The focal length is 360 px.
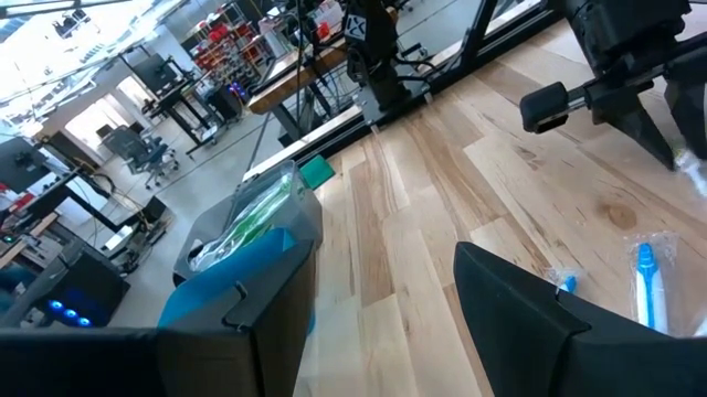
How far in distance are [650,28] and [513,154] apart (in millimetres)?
170

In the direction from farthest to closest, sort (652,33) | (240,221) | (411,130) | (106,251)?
(106,251) > (411,130) > (240,221) > (652,33)

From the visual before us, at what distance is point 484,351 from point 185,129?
5.685 metres

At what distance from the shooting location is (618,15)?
26.0 centimetres

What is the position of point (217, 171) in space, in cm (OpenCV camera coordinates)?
(-172.6, -37.5, 443.4)

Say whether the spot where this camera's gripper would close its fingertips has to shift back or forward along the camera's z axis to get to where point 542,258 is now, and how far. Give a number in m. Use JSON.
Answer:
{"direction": "forward", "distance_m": 0.183}

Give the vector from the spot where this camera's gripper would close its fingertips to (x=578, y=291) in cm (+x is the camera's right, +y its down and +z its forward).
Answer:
(15.2, 4.7, 14.9)

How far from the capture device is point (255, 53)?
16.457 ft

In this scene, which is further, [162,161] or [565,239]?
[162,161]

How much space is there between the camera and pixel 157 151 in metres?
4.947

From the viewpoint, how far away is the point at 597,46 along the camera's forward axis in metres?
0.294

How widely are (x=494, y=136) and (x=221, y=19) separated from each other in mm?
5294

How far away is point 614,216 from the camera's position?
28.5 cm

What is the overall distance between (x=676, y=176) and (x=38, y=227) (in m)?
4.208

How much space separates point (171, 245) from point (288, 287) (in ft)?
12.579

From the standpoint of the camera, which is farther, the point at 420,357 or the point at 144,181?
the point at 144,181

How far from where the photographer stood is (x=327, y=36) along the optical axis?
1.681 metres

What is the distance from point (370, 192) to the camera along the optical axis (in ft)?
1.696

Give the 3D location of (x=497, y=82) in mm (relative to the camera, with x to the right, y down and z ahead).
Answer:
(218, -184, 549)

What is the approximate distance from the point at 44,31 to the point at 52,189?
2115 millimetres

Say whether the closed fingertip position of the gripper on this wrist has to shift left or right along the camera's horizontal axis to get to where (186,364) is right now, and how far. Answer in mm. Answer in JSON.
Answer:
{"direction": "left", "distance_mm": 31}

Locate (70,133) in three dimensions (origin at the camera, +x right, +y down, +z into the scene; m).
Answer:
(-3.521, -0.835, 4.355)

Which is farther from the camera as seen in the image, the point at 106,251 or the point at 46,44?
the point at 46,44

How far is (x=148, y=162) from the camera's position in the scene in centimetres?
486.7

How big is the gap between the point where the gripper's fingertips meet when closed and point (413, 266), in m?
0.265

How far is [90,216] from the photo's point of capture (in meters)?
3.847

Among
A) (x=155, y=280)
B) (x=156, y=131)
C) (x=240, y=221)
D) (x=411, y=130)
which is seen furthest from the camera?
(x=156, y=131)
